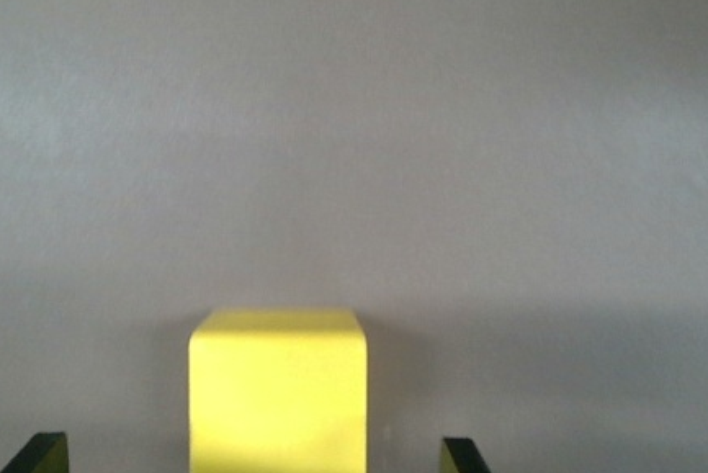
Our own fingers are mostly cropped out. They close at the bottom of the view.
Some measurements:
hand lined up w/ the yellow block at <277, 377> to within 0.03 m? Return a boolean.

True

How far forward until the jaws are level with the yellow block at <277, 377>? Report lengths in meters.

Approx. 0.014 m.

